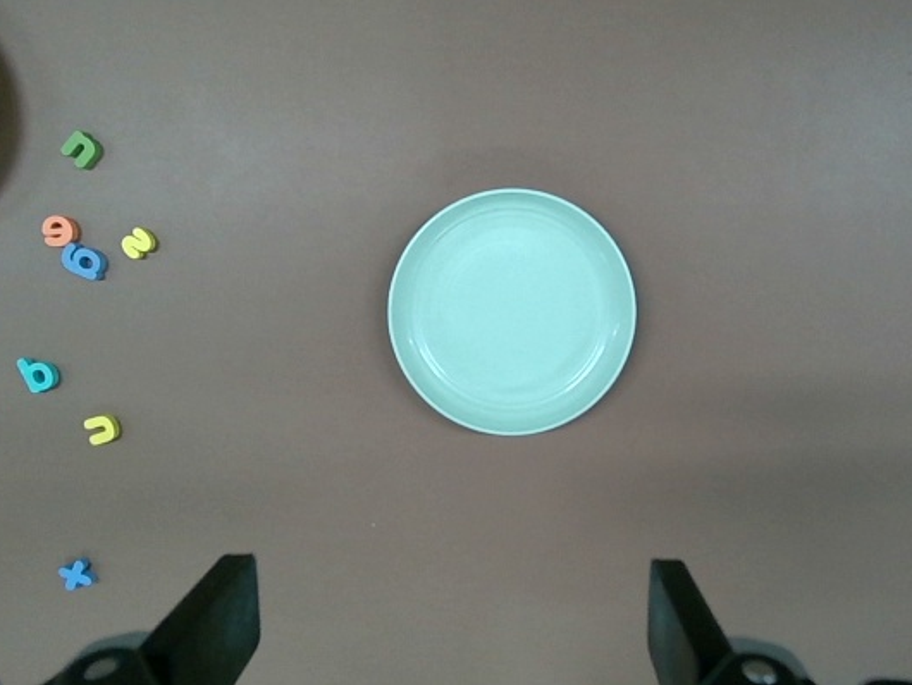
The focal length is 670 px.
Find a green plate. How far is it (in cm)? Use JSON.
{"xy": [511, 298], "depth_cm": 55.2}
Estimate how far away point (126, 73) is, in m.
0.540
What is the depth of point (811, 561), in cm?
58.7
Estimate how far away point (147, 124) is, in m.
0.545
